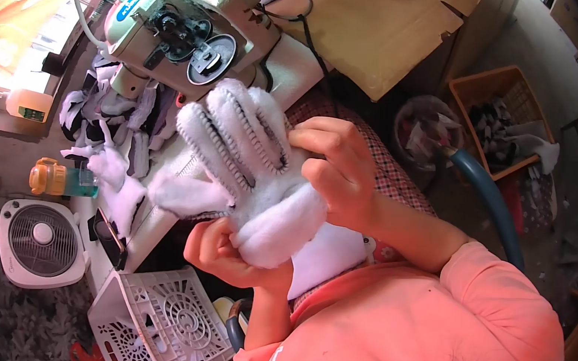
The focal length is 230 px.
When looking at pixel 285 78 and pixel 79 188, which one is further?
pixel 79 188

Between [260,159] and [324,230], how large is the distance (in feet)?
0.848

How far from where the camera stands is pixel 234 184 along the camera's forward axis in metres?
0.187

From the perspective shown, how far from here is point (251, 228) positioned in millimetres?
188

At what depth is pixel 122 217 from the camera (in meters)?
0.376

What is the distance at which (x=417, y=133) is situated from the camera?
0.651 m

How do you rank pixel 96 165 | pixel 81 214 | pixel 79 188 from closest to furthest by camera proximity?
pixel 96 165 < pixel 79 188 < pixel 81 214

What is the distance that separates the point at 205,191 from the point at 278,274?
0.376 feet

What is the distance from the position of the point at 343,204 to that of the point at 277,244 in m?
0.065

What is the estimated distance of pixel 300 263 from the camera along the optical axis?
37.9 cm

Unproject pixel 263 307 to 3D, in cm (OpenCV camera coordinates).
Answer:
(-3.2, 16.8, 26.8)

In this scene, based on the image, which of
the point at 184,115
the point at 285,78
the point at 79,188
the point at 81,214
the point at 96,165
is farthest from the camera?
the point at 81,214

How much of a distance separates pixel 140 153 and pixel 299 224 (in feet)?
1.187

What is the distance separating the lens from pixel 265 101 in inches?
7.32

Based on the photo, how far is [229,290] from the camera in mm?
593

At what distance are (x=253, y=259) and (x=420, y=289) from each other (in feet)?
0.619

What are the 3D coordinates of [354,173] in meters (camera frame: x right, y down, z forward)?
(0.050, -0.005, 0.172)

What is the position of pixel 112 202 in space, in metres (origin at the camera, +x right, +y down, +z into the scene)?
(-0.387, 0.045, 0.392)

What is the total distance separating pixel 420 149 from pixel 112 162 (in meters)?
0.877

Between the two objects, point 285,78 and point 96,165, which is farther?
point 96,165

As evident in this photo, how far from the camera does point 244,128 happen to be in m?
0.171

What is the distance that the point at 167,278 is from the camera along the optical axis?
0.528 m
